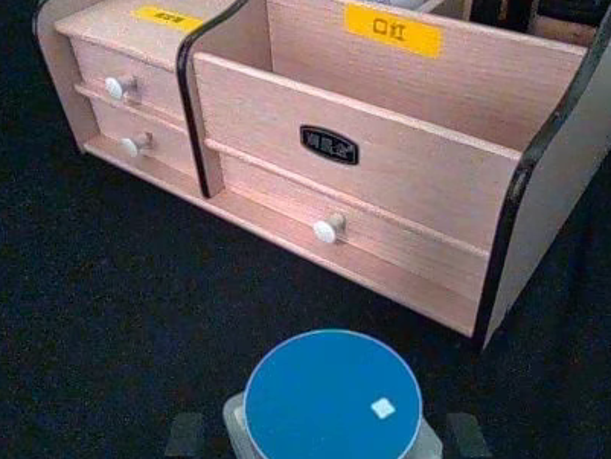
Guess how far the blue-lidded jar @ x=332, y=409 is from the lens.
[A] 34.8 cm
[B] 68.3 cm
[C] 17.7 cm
[C] 17.7 cm
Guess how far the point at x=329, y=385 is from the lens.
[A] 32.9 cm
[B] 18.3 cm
[B] 18.3 cm
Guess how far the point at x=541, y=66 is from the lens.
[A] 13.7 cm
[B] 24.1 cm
[B] 24.1 cm
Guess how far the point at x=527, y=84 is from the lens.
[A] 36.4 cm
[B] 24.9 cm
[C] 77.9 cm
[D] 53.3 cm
[B] 24.9 cm
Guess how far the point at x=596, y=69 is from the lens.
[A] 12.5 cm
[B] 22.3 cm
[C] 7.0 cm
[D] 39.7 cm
[B] 22.3 cm
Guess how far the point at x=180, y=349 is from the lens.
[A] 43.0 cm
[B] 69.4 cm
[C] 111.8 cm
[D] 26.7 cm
[D] 26.7 cm
